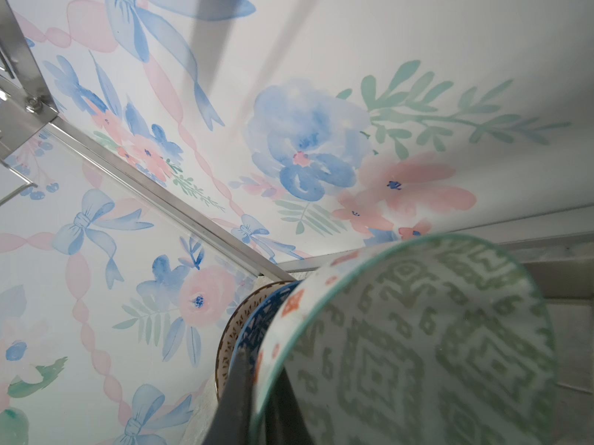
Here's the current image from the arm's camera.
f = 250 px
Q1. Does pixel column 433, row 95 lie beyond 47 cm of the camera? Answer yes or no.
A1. no

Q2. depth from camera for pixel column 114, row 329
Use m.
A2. ~0.465 m

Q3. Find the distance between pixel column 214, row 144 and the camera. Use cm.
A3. ~33.7 cm

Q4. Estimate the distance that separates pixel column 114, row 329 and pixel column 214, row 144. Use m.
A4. ~0.426 m

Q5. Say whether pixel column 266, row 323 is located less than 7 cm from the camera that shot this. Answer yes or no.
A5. no

